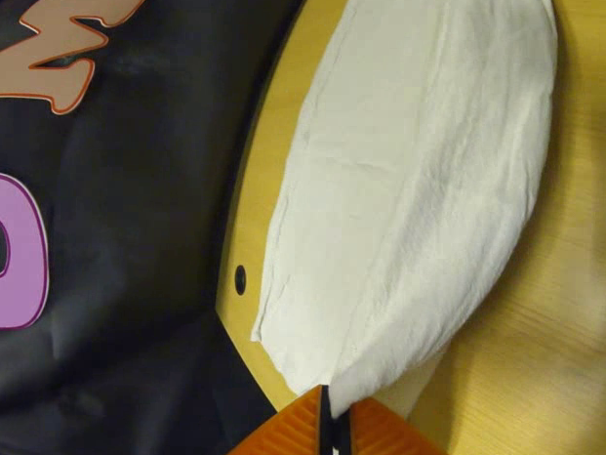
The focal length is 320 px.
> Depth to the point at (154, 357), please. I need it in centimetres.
50
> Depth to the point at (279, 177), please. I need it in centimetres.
44
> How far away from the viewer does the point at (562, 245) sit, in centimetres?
12
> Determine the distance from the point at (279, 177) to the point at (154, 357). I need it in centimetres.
44
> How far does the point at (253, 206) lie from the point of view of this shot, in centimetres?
50
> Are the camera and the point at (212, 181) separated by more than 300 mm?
yes
